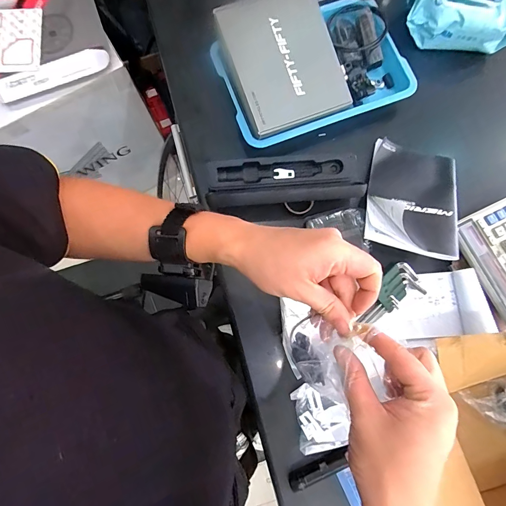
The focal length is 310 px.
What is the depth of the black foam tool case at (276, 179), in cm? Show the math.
Edge pixels: (208, 189), (365, 177)
Actual size ≈ 26.6 cm
Size in pixels = √((365 - 208)² + (189 - 177)²) = 157 px
Depth = focal length × actual size / size in pixels = 310 × 26.6 / 157 = 52.5 cm
